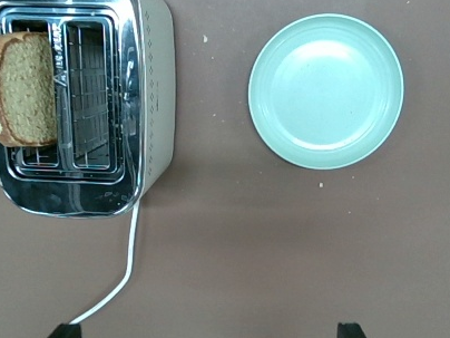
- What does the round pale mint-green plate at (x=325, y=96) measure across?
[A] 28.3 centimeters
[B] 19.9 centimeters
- [B]
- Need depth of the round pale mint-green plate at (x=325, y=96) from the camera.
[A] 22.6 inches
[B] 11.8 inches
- [A]
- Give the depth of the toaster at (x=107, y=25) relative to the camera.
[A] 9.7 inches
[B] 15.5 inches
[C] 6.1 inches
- [B]
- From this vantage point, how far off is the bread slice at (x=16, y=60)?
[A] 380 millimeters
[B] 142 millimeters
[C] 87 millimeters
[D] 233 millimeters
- [A]
